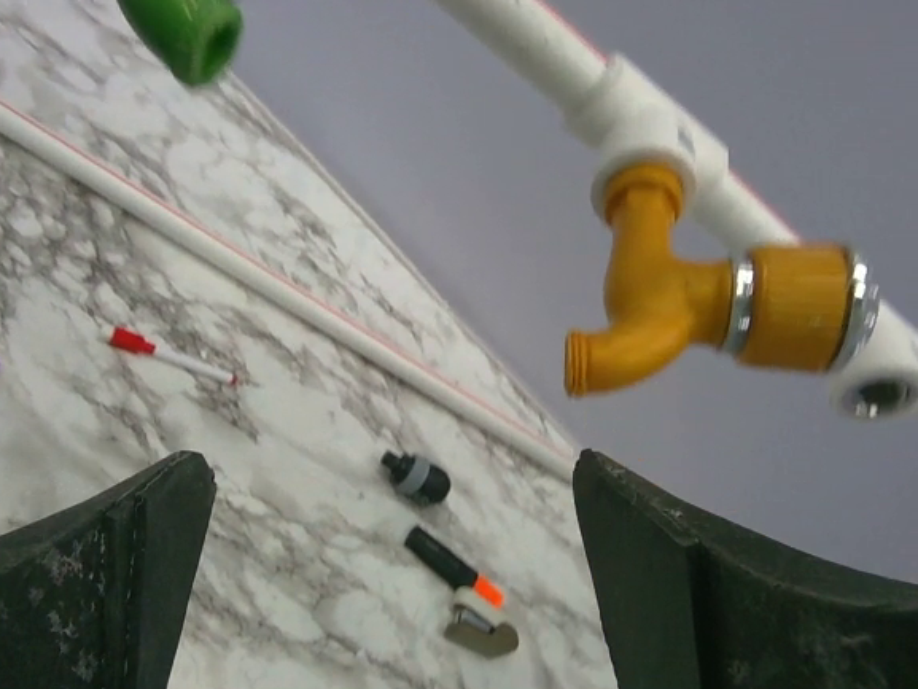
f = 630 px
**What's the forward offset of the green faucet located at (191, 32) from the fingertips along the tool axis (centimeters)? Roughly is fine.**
6 centimeters

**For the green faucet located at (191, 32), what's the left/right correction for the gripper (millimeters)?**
Left 40 millimeters

